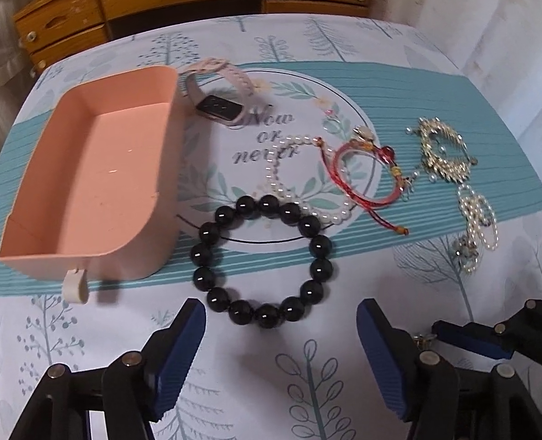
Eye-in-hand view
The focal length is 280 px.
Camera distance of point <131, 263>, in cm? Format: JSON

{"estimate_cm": 14.8}

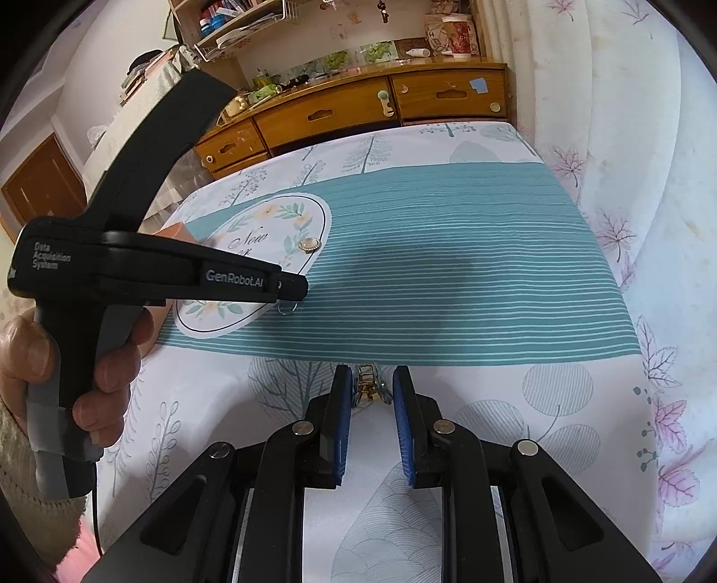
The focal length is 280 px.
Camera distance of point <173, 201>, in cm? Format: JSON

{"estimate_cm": 95.4}

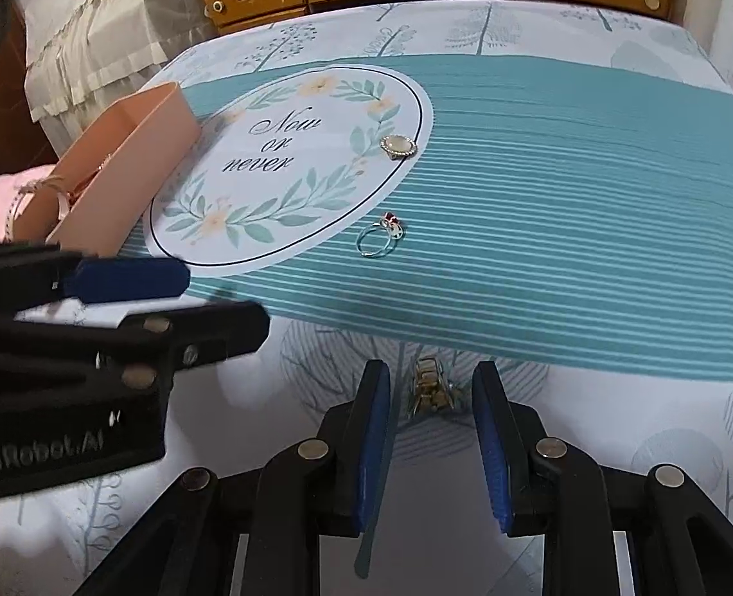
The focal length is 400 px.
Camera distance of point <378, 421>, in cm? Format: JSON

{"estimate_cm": 10.0}

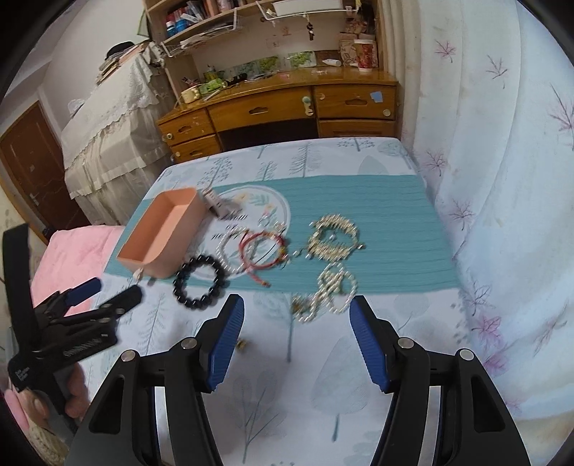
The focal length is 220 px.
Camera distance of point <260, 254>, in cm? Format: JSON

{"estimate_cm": 30.7}

